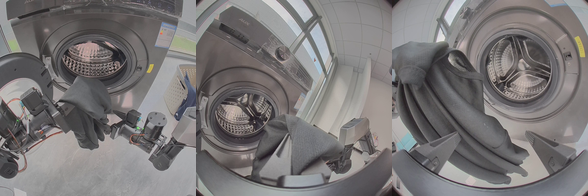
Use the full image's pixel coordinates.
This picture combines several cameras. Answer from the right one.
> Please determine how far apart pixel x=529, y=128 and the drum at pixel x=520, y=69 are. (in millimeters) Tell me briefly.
The vector from pixel x=529, y=128 to the drum at pixel x=520, y=69 has a length of 391 mm.
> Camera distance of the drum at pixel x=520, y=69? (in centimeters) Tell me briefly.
The drum at pixel x=520, y=69 sits 42.7 cm from the camera.
